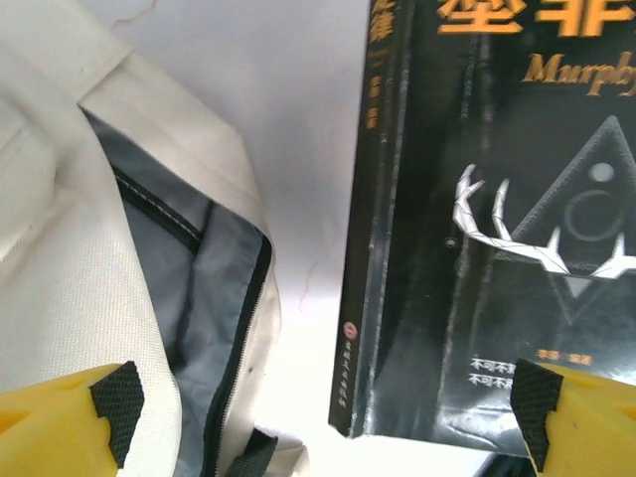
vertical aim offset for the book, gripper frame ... up by 1.0 centimeters
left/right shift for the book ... right by 5.7 centimeters
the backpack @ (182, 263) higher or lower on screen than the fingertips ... higher
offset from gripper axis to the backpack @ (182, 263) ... left by 9.2 centimeters and down by 5.6 centimeters
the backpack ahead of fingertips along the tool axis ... 14.8 centimeters
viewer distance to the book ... 13.5 centimeters
